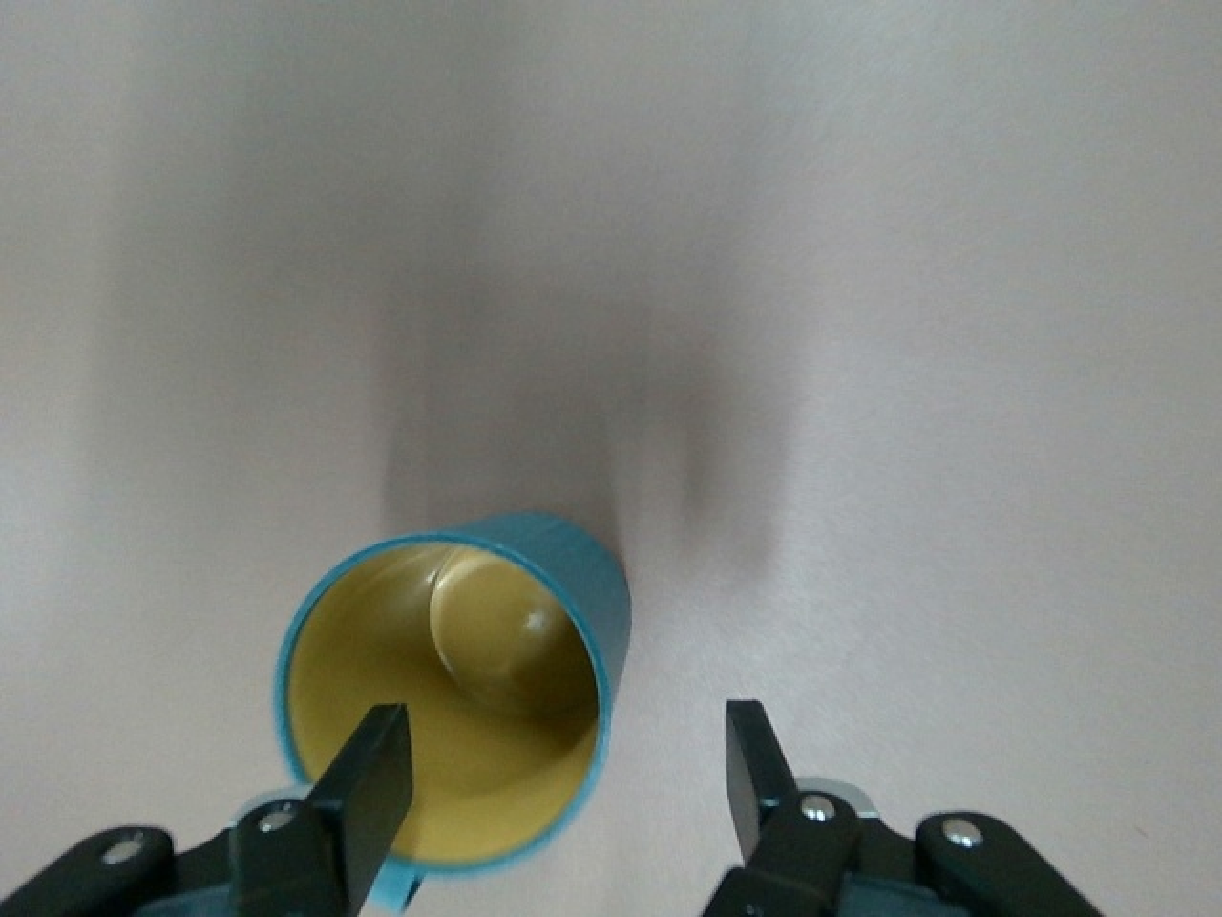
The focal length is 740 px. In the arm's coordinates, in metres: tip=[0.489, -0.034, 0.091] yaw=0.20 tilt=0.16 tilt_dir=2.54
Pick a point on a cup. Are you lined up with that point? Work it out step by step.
Cup: at (489, 621)
Spot straight below the gripper: (612, 632)
Offset right in the image ≈ -0.040 m
Offset up in the image ≈ 0.006 m
Image right, in the arm's axes = (cos(yaw), sin(yaw)) = (cos(0.20), sin(0.20)) = (0.980, 0.199)
Image up, in the arm's axes = (-sin(yaw), cos(yaw)) = (-0.199, 0.980)
Move = offset right * image right + offset up * image up = -0.040 * (0.980, 0.199) + 0.006 * (-0.199, 0.980) = (-0.040, -0.002) m
New position = tip + move = (0.489, -0.034) + (-0.040, -0.002) = (0.449, -0.036) m
Distance to move = sqrt((-0.040)^2 + (-0.002)^2) = 0.040 m
Lined up (within 0.02 m)? 0.040 >= 0.02, so no
